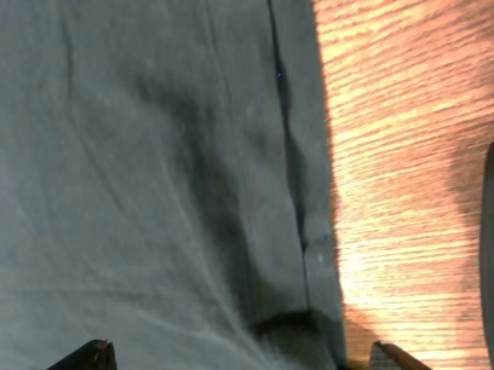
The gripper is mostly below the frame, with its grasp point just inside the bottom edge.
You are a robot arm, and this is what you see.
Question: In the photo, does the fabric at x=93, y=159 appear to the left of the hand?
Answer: yep

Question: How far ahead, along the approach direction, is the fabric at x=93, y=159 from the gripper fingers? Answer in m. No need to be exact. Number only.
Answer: 0.11

